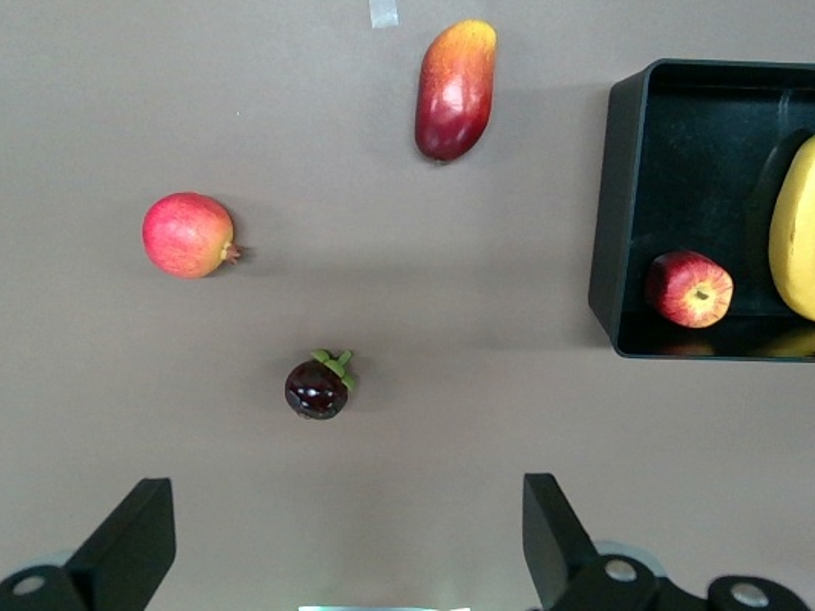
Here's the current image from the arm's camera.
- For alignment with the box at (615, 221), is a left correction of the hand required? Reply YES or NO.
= NO
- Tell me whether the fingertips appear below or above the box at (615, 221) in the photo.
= below
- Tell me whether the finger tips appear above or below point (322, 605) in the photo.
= above
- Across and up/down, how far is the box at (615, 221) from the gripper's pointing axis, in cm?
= right: 20.4, up: 7.0
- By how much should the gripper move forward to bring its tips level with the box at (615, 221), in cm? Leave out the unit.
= 35.3
